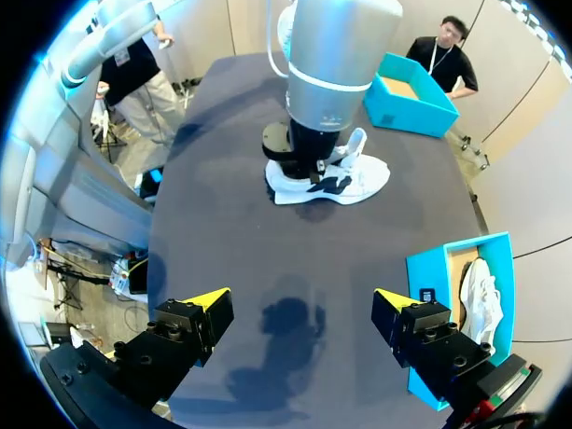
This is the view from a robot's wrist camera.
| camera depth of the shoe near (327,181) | 38.3 cm |
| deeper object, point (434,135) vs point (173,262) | Point (434,135) |
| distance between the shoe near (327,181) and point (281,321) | 30.2 cm |
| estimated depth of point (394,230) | 41.8 cm |
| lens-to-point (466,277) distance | 33.4 cm |
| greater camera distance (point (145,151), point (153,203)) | Point (145,151) |
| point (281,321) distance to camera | 36.2 cm |
